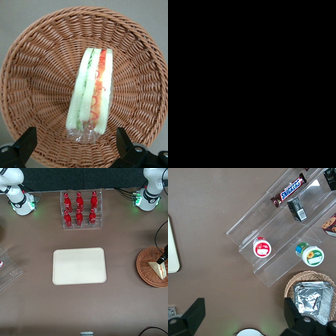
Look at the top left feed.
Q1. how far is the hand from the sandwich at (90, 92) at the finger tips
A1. 50 millimetres.

